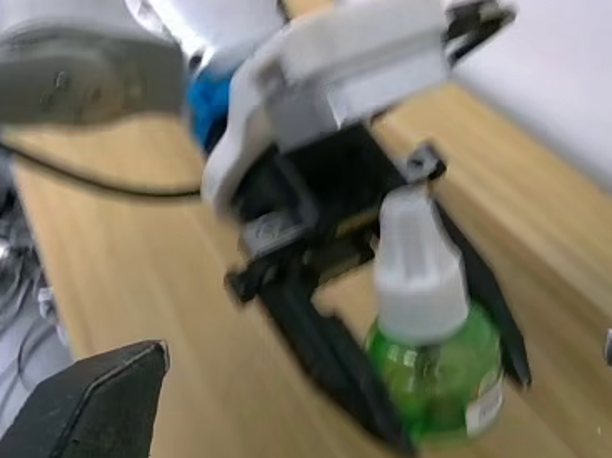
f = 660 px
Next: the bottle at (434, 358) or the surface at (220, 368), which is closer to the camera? bottle at (434, 358)
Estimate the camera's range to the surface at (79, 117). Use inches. 10.4
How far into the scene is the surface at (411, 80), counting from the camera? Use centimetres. 16.6
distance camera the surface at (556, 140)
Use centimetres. 38.1
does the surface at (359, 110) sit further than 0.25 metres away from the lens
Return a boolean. false
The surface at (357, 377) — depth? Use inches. 7.6
